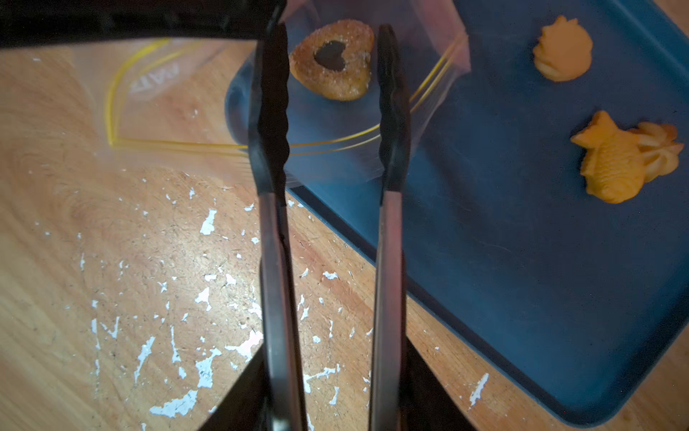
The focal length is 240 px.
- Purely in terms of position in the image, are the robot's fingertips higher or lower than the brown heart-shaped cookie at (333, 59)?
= lower
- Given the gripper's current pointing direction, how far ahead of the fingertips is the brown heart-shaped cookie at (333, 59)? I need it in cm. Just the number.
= 13.4
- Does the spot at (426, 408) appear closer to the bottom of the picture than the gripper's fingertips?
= yes
